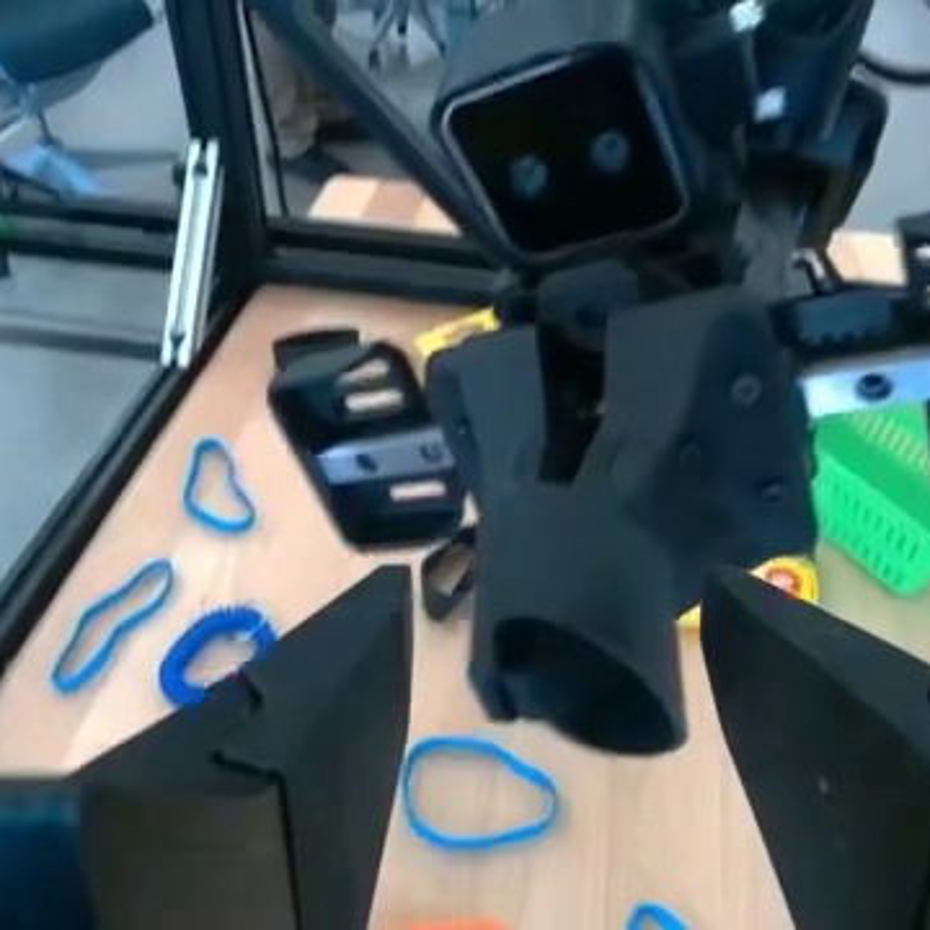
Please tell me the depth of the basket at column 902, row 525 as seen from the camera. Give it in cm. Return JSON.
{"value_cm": 41.6}
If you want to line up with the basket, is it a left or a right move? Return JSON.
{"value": "right"}
